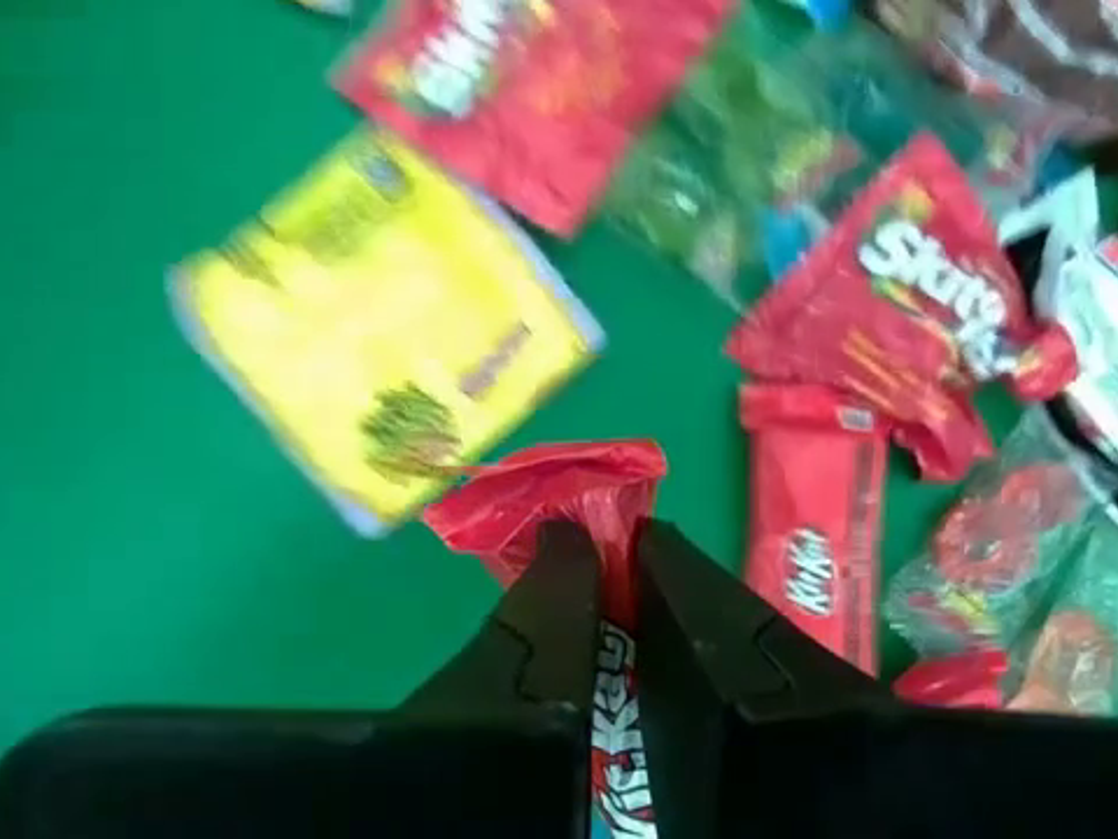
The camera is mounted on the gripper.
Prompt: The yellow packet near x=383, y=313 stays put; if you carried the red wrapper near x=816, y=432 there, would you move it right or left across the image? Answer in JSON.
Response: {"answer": "left"}

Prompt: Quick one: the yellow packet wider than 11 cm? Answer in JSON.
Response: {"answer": false}

